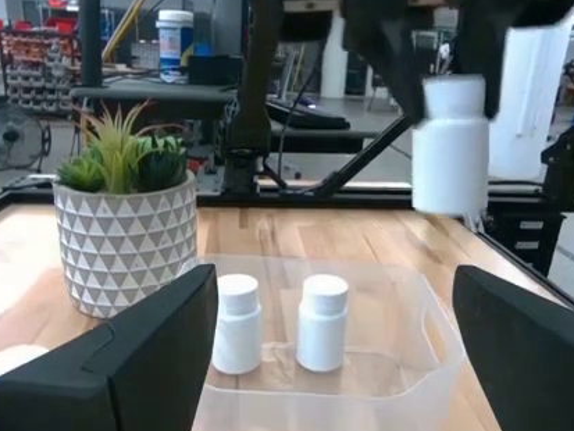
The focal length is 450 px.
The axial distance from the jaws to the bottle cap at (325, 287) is 24 cm.
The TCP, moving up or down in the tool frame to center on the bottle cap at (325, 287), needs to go 14 cm down.
